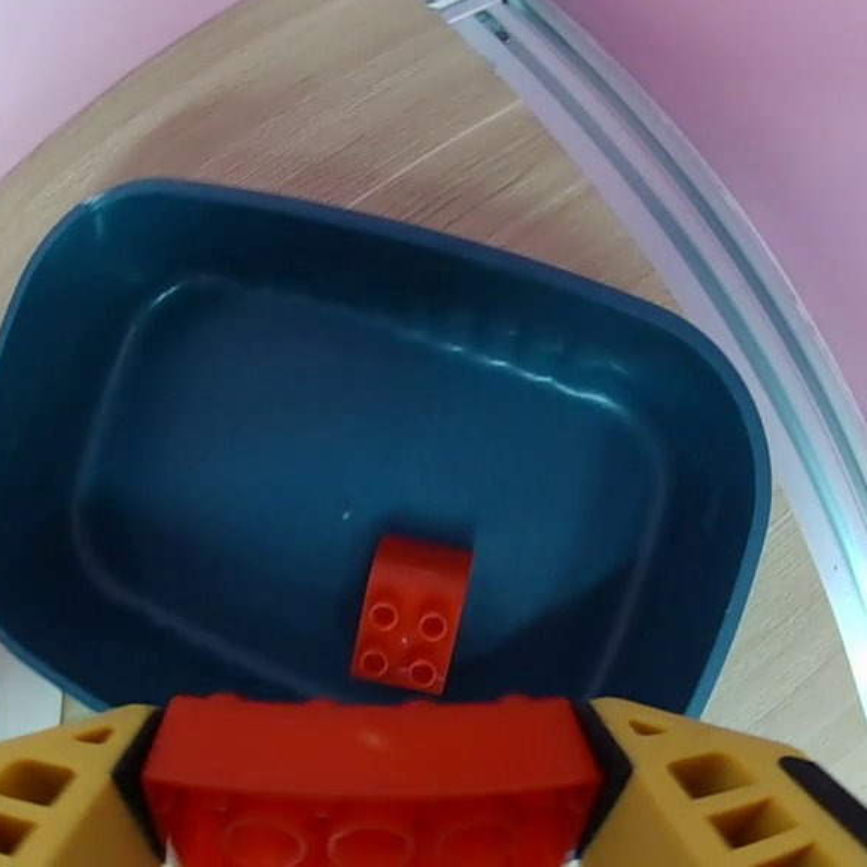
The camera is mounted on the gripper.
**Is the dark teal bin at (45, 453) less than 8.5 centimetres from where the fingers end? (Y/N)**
N

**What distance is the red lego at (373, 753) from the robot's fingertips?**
approx. 19 millimetres

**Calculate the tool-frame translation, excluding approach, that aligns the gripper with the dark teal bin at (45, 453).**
left 123 millimetres / down 23 millimetres

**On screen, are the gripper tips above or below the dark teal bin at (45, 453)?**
below

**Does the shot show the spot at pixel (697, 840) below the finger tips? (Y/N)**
Y

